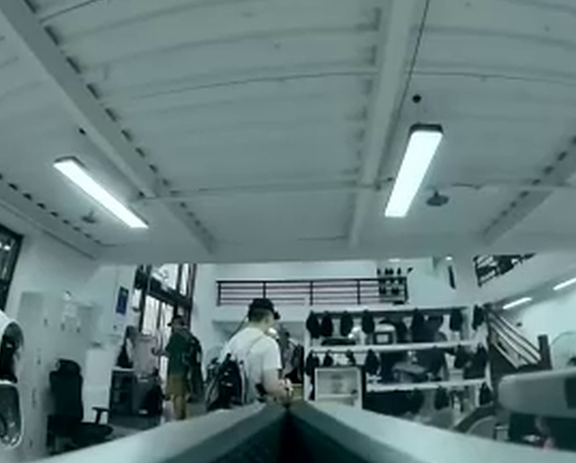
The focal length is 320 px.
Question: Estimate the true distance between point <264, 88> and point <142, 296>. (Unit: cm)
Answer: Roughly 454.2 cm.

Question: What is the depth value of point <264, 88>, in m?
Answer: Its depth is about 1.930 m.

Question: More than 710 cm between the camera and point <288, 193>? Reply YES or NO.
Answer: NO.

